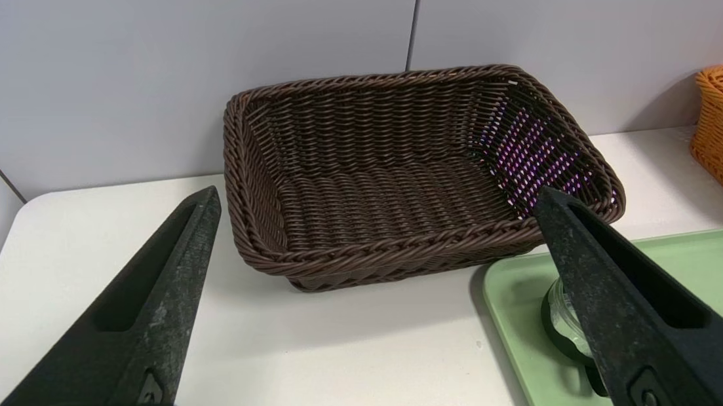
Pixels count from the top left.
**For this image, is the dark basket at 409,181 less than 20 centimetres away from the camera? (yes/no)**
no

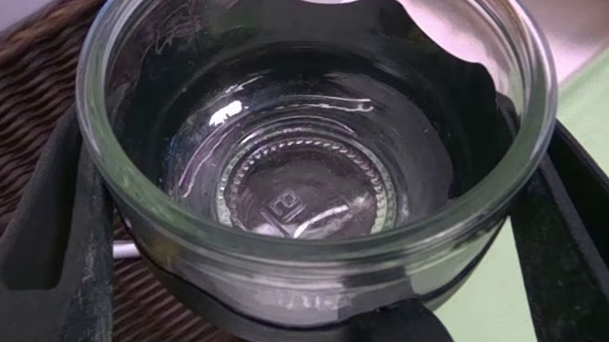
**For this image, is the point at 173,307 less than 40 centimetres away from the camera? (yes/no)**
yes

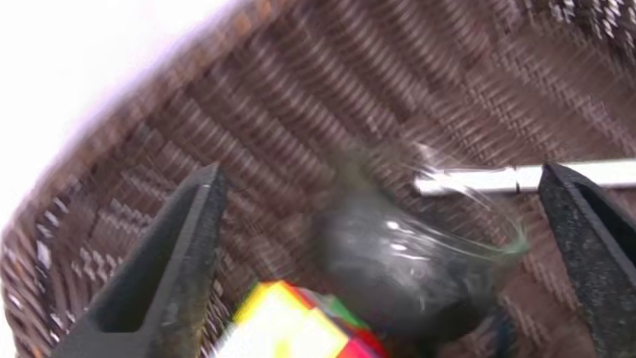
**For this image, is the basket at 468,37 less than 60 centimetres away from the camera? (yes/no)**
yes

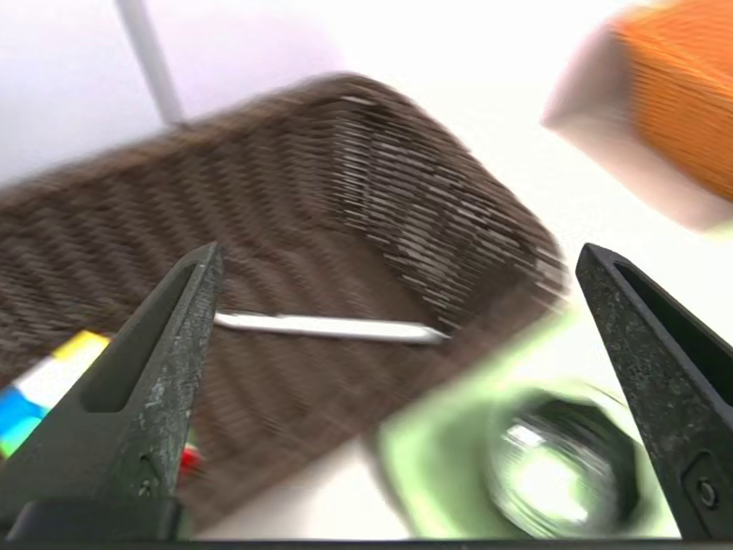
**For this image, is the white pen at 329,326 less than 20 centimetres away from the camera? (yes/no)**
no

